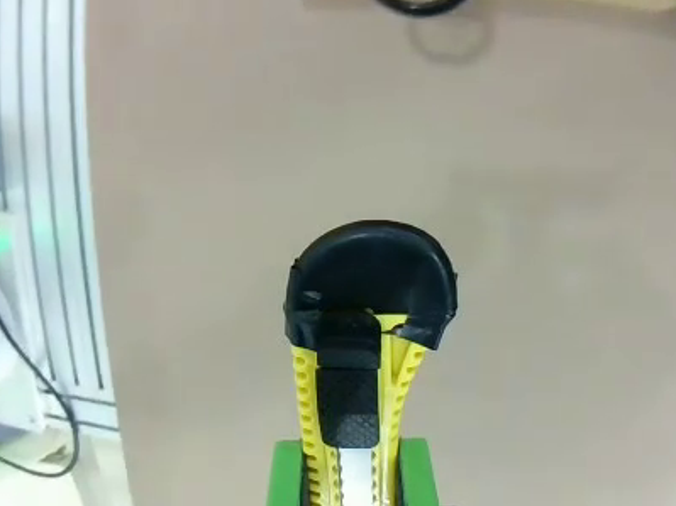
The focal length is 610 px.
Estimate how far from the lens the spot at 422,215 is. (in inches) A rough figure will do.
12 inches
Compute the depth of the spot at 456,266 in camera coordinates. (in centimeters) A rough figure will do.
32 centimeters
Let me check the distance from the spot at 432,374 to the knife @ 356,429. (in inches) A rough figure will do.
8 inches
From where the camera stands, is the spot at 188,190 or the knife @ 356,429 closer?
The knife @ 356,429
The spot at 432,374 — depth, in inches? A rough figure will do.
13 inches
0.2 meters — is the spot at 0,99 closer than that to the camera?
Nope
